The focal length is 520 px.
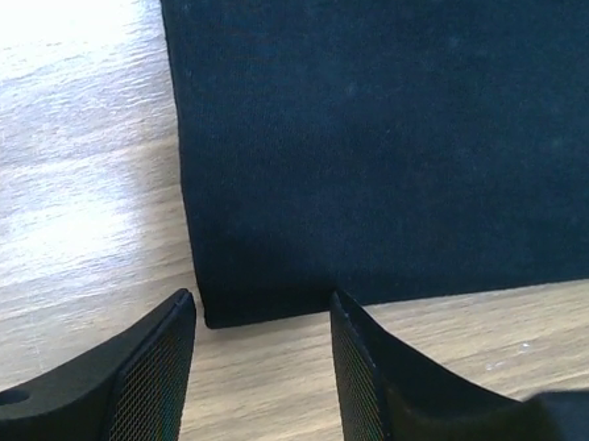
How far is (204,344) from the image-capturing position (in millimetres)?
164

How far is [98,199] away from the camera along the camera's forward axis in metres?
0.143

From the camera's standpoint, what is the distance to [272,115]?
13.9cm

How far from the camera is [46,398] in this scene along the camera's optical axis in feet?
0.235

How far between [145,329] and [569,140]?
0.128 metres

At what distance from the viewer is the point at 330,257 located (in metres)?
0.156

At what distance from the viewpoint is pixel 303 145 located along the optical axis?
0.143 m

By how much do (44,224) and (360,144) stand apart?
0.301ft

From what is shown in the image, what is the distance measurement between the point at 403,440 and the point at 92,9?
4.66 inches

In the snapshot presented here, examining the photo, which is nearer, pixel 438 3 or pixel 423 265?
pixel 438 3

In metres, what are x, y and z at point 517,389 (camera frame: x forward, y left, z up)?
(0.188, -0.082, -0.062)

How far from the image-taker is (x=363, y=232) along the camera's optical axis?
15.4 centimetres

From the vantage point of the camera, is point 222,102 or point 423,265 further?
point 423,265

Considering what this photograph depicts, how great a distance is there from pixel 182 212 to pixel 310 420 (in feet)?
0.294

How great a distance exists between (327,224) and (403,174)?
0.026 m

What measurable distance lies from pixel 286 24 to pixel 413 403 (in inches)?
3.88

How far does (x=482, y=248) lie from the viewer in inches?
6.35

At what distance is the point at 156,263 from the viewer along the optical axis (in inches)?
5.98

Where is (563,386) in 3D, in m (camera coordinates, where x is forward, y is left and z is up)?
(0.190, -0.100, -0.062)

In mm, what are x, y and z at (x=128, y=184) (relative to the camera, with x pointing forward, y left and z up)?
(142, 46, 10)

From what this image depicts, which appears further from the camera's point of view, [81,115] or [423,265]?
[423,265]
